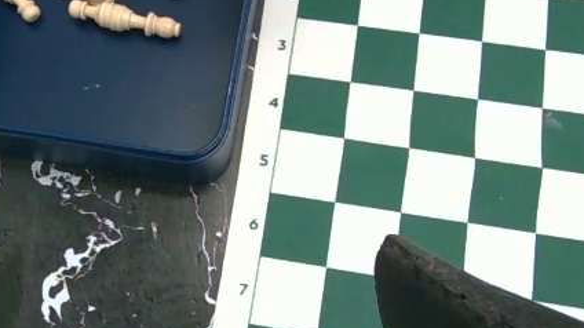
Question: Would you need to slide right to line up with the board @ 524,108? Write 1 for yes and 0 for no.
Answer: 1

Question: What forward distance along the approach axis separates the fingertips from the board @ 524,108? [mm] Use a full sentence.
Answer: Ignoring sideways offset, the board @ 524,108 is ahead of the fingertips along the gripper's axis by 166 mm.

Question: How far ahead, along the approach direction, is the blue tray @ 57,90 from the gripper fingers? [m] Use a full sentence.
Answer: Ignoring sideways offset, the blue tray @ 57,90 is ahead of the fingertips along the gripper's axis by 0.189 m.

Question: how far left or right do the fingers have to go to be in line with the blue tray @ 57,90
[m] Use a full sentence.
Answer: Relative to the jaws, the side-to-side position of the blue tray @ 57,90 is 0.089 m left.

